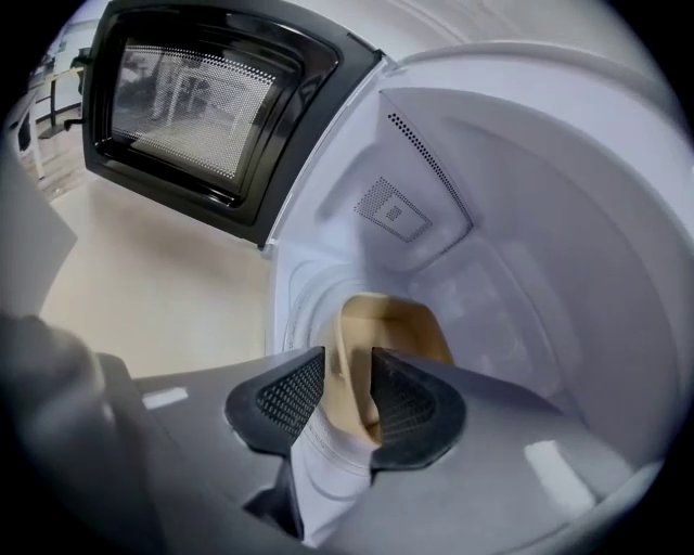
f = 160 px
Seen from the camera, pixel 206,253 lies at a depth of 16.9 centimetres.
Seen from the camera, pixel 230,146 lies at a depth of 12.1 centimetres.
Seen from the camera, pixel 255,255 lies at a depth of 21.0 centimetres.
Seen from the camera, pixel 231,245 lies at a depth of 19.2 centimetres.
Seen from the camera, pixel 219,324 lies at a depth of 15.8 centimetres.
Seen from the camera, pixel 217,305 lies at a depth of 16.3 centimetres.
